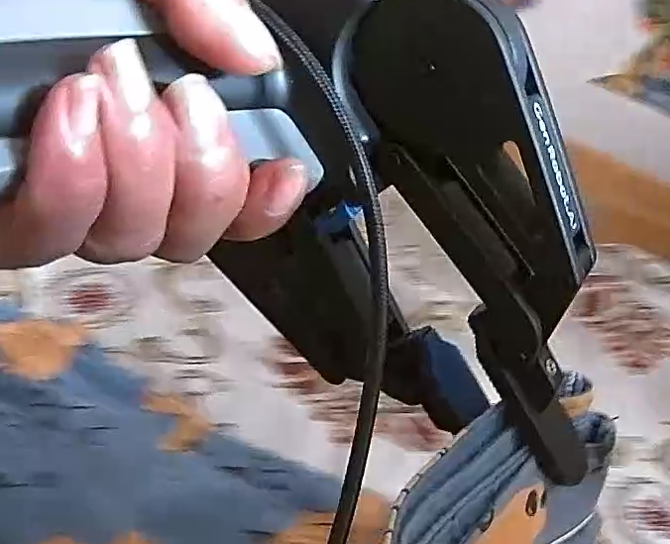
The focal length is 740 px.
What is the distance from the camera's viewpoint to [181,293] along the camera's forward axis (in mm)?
528

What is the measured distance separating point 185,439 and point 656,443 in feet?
1.155

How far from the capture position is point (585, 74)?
0.901 meters

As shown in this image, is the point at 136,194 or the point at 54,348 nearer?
the point at 136,194

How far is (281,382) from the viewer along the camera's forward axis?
1.490 ft

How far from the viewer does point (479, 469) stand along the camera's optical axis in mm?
196

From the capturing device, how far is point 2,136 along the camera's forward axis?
0.435 ft

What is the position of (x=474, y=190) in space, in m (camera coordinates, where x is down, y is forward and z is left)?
(-0.021, 0.184, -0.035)

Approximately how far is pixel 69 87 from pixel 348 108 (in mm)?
79

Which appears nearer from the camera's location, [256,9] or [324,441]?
[256,9]

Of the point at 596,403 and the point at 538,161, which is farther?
the point at 596,403

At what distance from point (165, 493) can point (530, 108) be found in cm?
20.7

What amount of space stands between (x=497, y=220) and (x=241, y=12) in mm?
81

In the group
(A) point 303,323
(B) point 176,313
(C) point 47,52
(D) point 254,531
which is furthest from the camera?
(B) point 176,313

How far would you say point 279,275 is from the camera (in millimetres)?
220

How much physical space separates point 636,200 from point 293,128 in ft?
2.493

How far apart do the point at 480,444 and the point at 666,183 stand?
745 mm

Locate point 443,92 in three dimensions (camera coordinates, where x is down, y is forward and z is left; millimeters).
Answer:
(-44, 176, -26)

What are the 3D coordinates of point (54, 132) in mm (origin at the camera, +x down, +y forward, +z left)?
(-27, 130, 52)

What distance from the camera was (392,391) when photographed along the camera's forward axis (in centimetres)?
23.3

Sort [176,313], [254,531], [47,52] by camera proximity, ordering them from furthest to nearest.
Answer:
[176,313]
[254,531]
[47,52]

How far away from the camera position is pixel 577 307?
0.600 metres

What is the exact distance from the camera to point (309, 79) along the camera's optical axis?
184 mm
